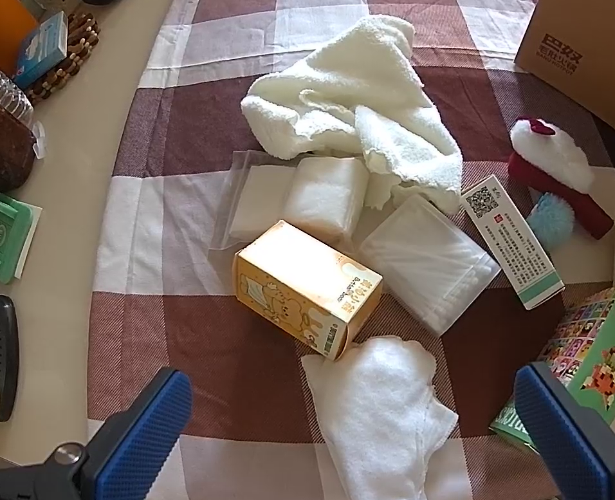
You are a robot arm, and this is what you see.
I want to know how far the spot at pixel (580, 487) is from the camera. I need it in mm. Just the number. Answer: 58
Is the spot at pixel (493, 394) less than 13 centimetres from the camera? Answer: No.
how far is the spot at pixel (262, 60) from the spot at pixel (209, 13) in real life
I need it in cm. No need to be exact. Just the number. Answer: 13
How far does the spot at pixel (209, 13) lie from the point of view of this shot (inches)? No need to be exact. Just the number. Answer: 16
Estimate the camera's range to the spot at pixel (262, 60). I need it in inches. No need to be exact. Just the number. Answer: 14
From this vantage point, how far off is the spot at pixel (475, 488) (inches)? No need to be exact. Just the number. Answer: 9
